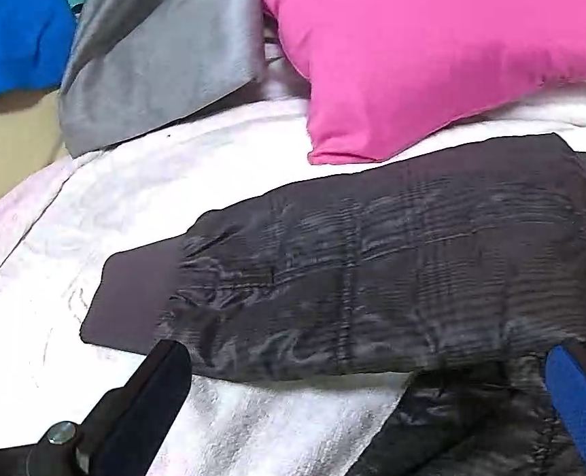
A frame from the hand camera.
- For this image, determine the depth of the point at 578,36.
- 29.2 cm or so.
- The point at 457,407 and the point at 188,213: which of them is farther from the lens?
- The point at 188,213 is the more distant one.
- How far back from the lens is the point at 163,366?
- Close to 10.2 cm.
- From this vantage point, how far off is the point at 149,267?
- I'd say 28.2 cm.
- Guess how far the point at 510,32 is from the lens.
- Roughly 29.7 cm from the viewpoint.
